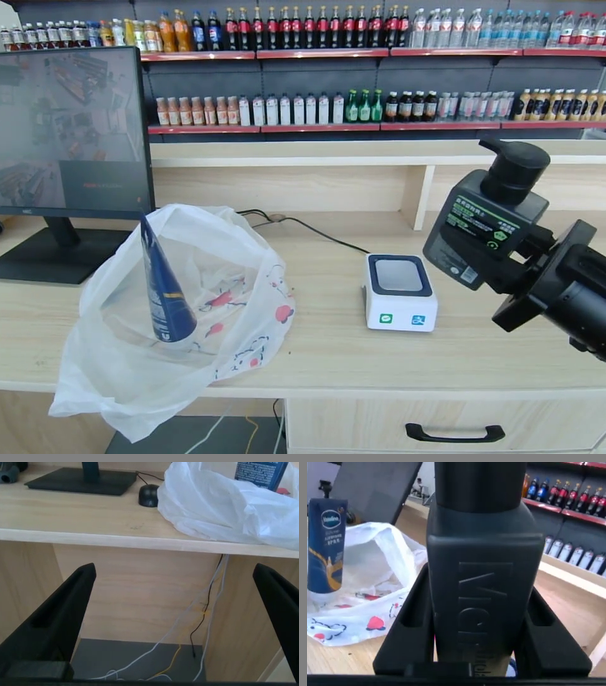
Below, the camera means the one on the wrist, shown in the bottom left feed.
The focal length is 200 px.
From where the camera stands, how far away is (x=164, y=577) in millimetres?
852

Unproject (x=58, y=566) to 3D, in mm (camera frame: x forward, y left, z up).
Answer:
(867, 379, 31)

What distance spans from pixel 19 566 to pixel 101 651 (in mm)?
629

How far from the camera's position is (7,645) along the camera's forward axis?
72 millimetres

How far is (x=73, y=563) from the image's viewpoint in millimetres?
851

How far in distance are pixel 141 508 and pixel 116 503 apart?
2.19 inches

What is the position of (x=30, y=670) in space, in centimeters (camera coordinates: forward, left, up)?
(6.3, 3.6, -3.0)

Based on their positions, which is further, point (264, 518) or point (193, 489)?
point (193, 489)

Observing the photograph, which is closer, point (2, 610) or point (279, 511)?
point (279, 511)

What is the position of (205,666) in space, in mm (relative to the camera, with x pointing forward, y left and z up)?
(1016, -287, -475)

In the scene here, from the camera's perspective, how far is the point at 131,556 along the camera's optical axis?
0.803m

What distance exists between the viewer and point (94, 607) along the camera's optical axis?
100.8 cm

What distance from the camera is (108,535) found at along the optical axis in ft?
1.009

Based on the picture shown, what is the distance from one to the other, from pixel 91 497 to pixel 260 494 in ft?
1.108

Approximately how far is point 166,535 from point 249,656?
1.626 ft

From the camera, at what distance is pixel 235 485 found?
8.35 inches

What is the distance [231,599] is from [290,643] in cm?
67.4

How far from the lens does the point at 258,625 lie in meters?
0.539

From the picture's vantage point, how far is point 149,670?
1.013 meters

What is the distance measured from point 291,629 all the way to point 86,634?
3.896ft

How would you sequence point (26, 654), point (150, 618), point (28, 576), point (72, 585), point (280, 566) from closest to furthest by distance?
point (26, 654)
point (72, 585)
point (280, 566)
point (28, 576)
point (150, 618)

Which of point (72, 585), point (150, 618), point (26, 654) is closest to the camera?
point (26, 654)
